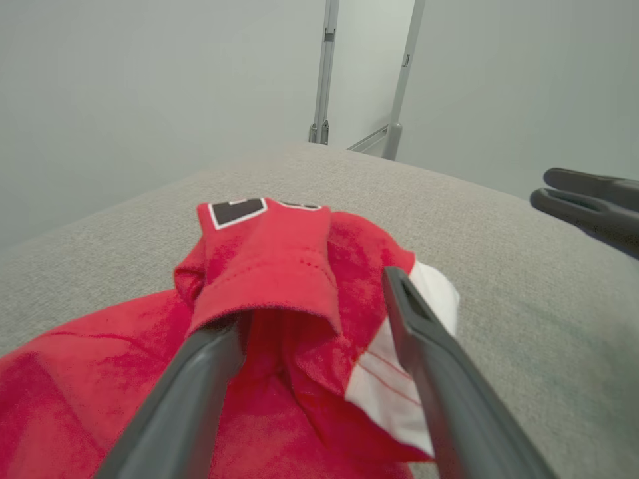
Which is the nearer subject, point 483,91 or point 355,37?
point 483,91

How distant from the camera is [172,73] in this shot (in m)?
0.641

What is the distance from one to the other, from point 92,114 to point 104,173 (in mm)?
102

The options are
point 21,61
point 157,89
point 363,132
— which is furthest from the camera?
point 363,132

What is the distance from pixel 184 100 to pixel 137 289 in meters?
0.598

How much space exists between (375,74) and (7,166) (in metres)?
1.193

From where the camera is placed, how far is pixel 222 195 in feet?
1.141

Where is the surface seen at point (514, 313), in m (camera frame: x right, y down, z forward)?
(0.149, 0.056, 0.241)

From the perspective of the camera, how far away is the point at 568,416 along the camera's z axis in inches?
6.64

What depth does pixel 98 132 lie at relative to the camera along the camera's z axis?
56.2 centimetres

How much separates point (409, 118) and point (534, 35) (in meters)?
0.297

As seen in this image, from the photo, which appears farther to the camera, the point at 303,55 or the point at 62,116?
the point at 303,55

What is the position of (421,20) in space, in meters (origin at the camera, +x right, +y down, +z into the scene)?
(0.227, -0.488, 0.733)

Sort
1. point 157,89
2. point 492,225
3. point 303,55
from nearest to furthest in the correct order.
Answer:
point 492,225 < point 157,89 < point 303,55

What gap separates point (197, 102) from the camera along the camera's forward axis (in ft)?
2.344

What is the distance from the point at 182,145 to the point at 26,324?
61.6 centimetres

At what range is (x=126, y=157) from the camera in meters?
0.621

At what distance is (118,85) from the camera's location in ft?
1.848

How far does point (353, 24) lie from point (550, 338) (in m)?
1.147

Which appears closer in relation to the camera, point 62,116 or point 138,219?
point 138,219

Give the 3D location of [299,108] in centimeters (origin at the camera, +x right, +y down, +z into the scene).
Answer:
(-6.1, -40.7, 103.8)

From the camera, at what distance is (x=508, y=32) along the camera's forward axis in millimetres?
645

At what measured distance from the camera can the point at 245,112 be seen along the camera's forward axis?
0.851 meters
